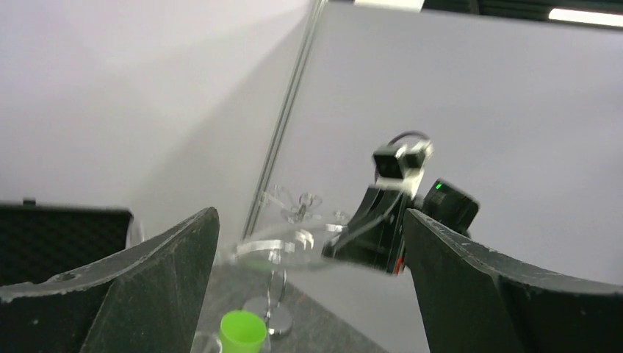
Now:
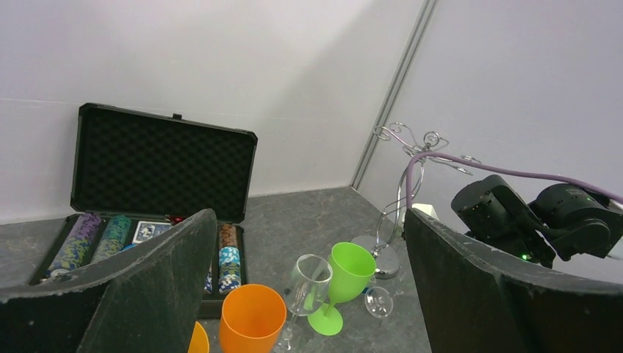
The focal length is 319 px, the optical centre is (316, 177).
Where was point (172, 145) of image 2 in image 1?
[22, 235]
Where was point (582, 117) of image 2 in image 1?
hidden
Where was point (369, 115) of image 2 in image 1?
[251, 178]
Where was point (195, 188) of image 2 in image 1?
hidden
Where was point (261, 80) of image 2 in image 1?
[136, 155]
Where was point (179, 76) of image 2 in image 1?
[33, 157]
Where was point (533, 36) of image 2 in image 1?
[373, 113]
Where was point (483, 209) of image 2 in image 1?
moved
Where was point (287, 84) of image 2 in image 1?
[164, 157]
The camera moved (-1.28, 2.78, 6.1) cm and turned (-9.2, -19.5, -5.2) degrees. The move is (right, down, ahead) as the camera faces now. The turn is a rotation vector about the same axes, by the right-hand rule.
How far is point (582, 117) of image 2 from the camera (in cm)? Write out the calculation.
Match in image 1: hidden, so can't triangulate
Depth by eye ≈ 68.8 cm
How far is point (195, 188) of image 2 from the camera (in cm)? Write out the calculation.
Match in image 1: hidden, so can't triangulate
Depth by eye ≈ 67.5 cm
